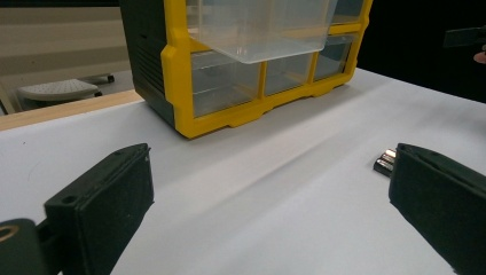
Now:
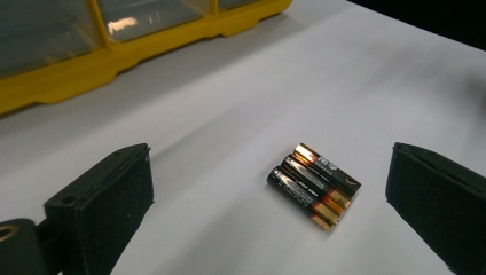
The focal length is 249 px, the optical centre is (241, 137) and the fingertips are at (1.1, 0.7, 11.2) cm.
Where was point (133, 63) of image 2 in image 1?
[271, 108]
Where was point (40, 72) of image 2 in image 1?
[230, 110]
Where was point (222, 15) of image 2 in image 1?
[314, 84]
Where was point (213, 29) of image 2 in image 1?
[309, 91]
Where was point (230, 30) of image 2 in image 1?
[318, 93]
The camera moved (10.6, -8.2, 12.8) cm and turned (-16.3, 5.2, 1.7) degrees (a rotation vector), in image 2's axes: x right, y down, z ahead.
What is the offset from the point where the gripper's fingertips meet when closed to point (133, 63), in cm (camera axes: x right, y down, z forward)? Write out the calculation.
In image 1: (271, 108)
Lens distortion: small
With the camera's turn undone = (271, 108) rotated by (16.3, -5.2, -1.7) degrees = (248, 31)
Parallax in x = 248 - 133 = 115 px
Pixels from centre = 248 - 241 = 7 px
Depth = (focal length * move right - pixels from centre * move ahead) / parallax = (249 * 10.6 - 7 * 12.8) / 115 = (2639.4 - 89.6) / 115 = 2549.8 / 115 = 22.2 cm
Right of the camera = (x - centre x) * depth / focal length = (133 - 241) * 22.2 / 249 = -9.6 cm
Down from the camera = (y - centre y) * depth / focal length = (63 - 137) * 22.2 / 249 = -6.6 cm
From the fingertips = (right, down, depth) - fingertips = (-9.6, -6.6, 22.2) - (1.1, 0.7, 11.2) = (-10.7, -7.3, 11.0) cm
Between the fingers? no
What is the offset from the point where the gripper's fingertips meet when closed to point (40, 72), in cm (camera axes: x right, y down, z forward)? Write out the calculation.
In image 1: (230, 110)
Lens distortion: small
With the camera's turn undone = (230, 110) rotated by (16.3, -5.2, -1.7) degrees = (203, 34)
Parallax in x = 203 - 40 = 163 px
Pixels from centre = 203 - 241 = -38 px
Depth = (focal length * move right - pixels from centre * move ahead) / parallax = (249 * 10.6 - (-38) * 12.8) / 163 = (2639.4 - (-486.4)) / 163 = 3125.8 / 163 = 19.2 cm
Right of the camera: about -15.7 cm
Down from the camera: about -5.0 cm
From the fingertips = (right, down, depth) - fingertips = (-15.7, -5.0, 19.2) - (1.1, 0.7, 11.2) = (-16.8, -5.7, 8.0) cm
Between the fingers? no
